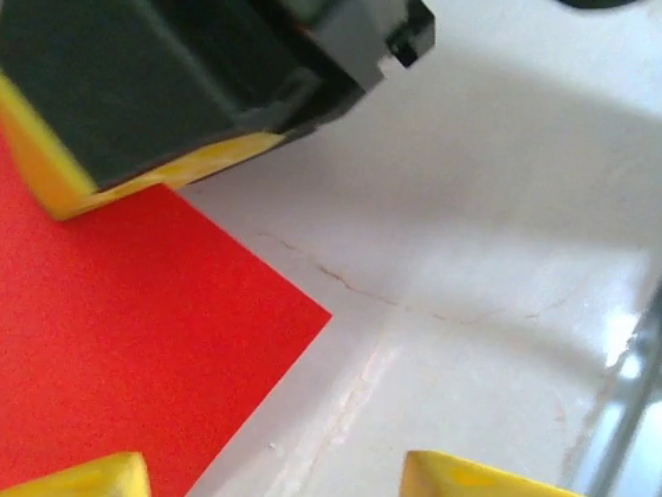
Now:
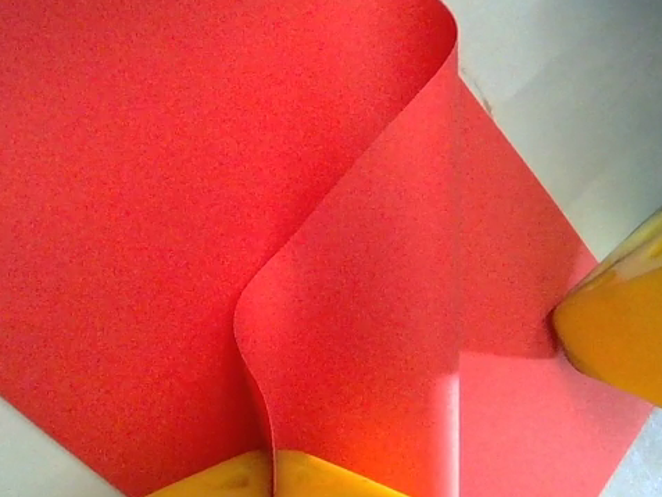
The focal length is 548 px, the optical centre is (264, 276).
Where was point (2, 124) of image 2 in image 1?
out of view
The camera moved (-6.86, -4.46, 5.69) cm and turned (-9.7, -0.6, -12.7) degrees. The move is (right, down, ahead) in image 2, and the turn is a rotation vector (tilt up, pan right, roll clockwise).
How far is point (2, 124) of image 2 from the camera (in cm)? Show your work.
Same point in image 1: out of view, so can't triangulate
Depth ≈ 8.0 cm
